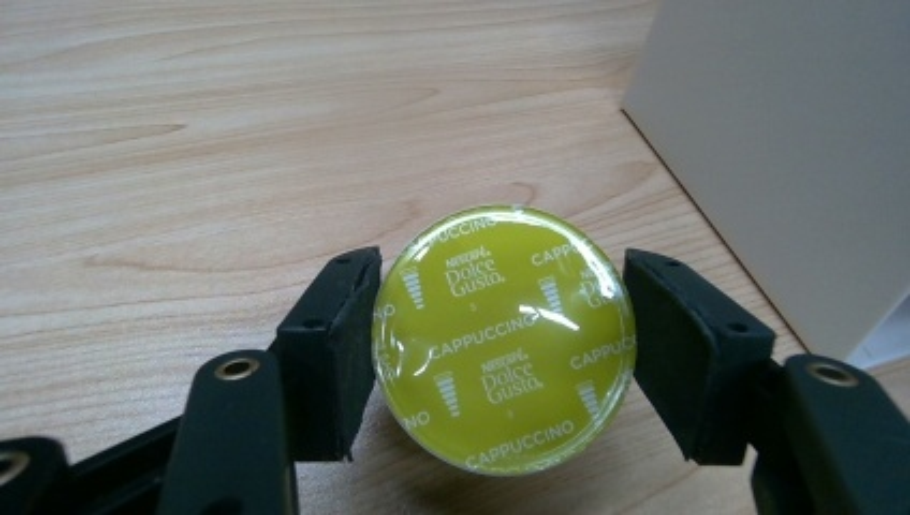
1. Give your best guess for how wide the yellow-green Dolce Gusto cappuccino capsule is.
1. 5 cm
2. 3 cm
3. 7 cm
1
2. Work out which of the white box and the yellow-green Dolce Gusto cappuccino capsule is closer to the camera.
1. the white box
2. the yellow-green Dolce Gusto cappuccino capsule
2
